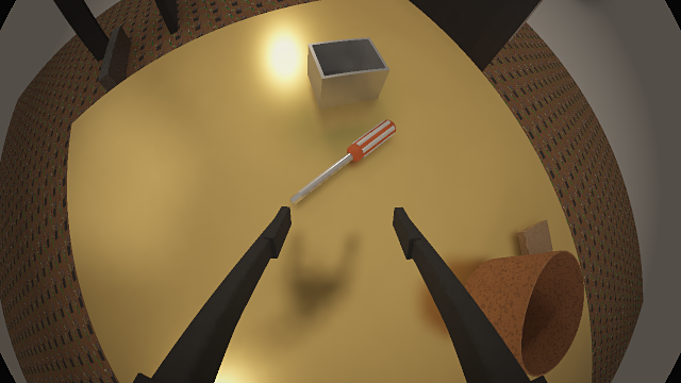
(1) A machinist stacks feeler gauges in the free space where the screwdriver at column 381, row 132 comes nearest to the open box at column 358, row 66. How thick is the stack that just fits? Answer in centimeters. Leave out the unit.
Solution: 3.7
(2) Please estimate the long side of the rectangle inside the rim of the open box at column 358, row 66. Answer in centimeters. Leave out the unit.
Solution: 6.5
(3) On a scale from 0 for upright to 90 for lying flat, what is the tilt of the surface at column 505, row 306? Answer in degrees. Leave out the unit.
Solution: 0
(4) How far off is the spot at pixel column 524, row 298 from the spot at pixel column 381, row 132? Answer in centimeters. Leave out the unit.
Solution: 20.1
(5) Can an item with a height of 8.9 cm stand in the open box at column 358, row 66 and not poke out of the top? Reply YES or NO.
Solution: NO.
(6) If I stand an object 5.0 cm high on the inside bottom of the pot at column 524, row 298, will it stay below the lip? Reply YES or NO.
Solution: YES.
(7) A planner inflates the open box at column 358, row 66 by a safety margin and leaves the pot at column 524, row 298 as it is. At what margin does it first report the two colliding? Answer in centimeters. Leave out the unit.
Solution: 22.6
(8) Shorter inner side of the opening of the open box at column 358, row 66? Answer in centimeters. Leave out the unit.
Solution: 5.0
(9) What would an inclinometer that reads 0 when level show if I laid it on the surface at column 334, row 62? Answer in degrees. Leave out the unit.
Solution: 90
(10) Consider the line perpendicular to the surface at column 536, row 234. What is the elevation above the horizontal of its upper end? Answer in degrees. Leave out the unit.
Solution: 90
